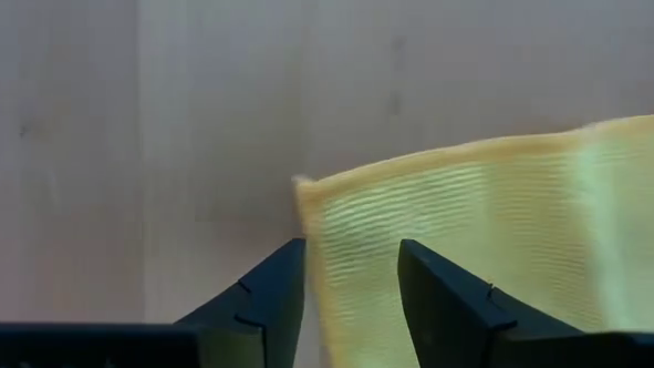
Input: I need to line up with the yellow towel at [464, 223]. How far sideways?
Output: 1.5 inches right to line up with the yellow towel at [464, 223].
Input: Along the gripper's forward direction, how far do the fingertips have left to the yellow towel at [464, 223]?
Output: 0.5 inches along the approach axis.
